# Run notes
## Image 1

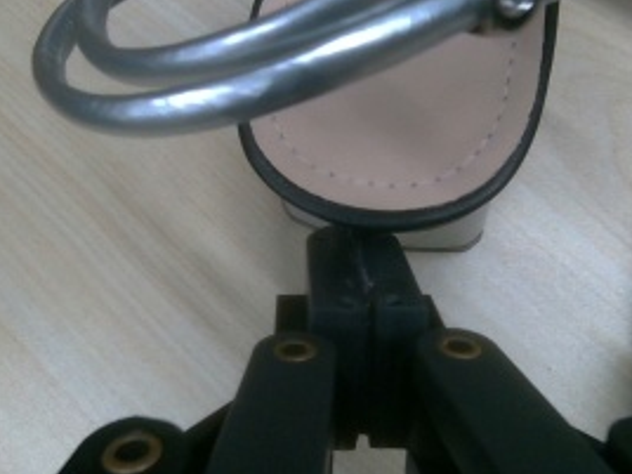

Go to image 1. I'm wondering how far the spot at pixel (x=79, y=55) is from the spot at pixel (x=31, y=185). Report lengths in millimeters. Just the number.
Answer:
43
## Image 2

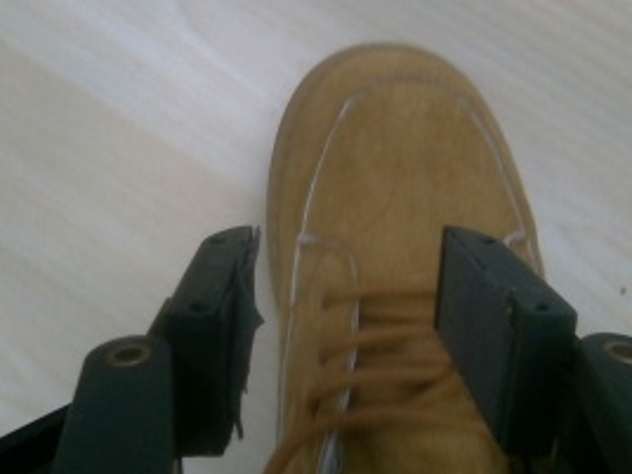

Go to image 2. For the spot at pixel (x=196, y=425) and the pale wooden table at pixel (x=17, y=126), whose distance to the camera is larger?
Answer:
pale wooden table at pixel (x=17, y=126)
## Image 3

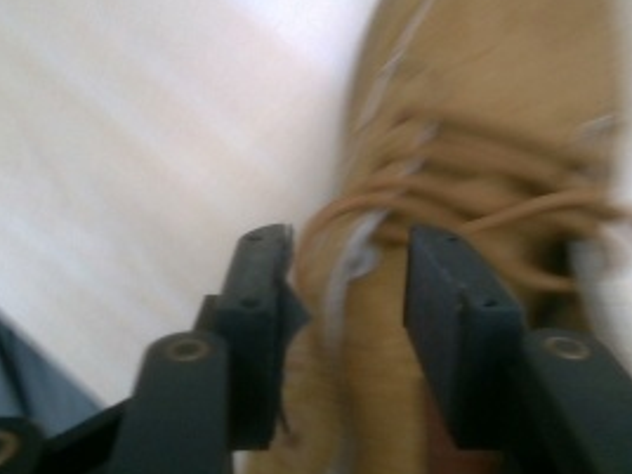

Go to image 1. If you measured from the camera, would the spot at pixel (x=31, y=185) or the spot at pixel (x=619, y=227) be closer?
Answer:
spot at pixel (x=619, y=227)
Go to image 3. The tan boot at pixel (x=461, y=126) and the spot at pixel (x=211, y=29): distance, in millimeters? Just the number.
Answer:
136
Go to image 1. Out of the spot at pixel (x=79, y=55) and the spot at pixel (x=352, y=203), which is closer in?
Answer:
spot at pixel (x=352, y=203)
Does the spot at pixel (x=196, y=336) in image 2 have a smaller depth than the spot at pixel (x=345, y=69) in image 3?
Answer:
yes
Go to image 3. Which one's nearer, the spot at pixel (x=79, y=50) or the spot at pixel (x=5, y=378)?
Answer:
spot at pixel (x=79, y=50)
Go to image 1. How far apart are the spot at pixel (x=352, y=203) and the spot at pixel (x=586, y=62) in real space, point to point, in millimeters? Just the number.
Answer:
88
